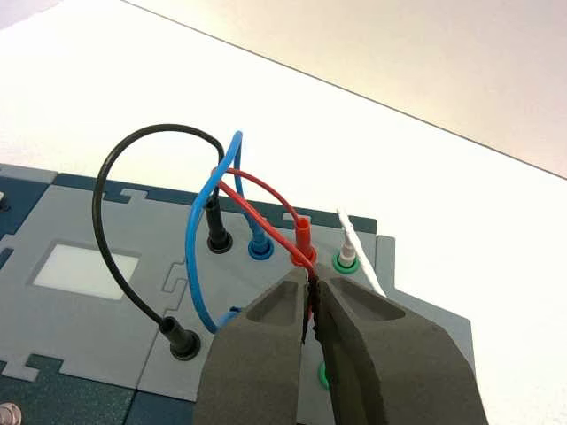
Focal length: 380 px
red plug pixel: (303, 237)
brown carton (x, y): Brown carton not visible.
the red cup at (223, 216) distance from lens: Red cup not visible.
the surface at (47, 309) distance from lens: 18 centimeters.
